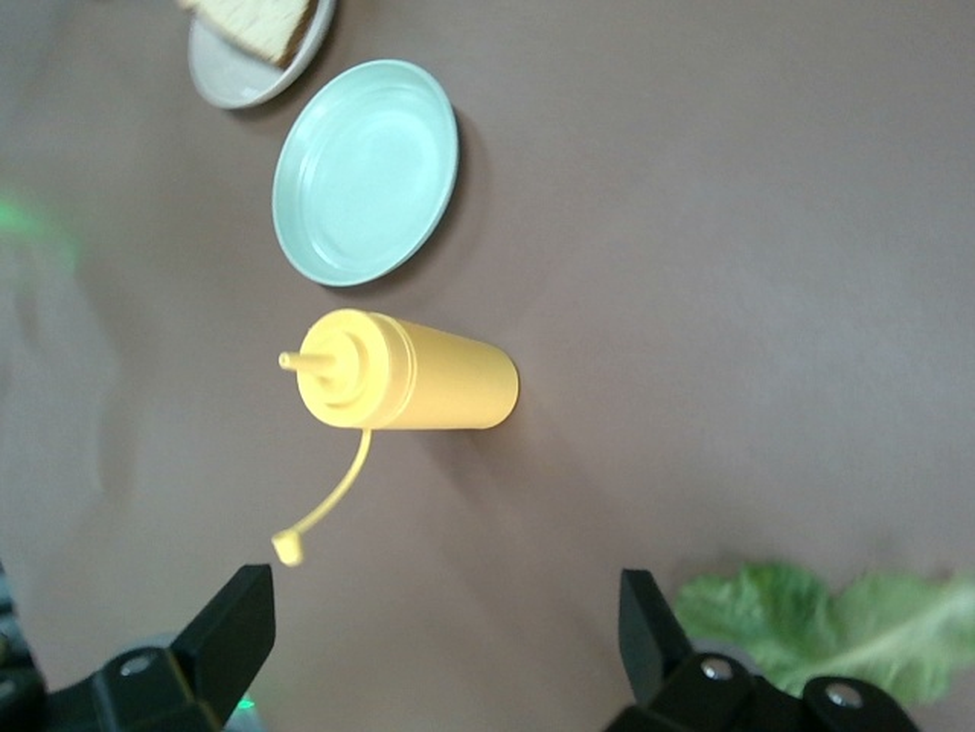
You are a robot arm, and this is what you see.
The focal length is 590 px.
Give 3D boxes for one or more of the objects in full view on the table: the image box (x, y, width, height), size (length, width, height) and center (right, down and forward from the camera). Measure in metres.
yellow squeeze bottle: [274, 310, 245, 256]; [0.132, 0.049, 0.184]; [-0.042, 0.045, 0.364] m
light blue plate: [273, 59, 186, 228]; [0.192, 0.190, 0.022]; [-0.110, -0.167, 0.522] m

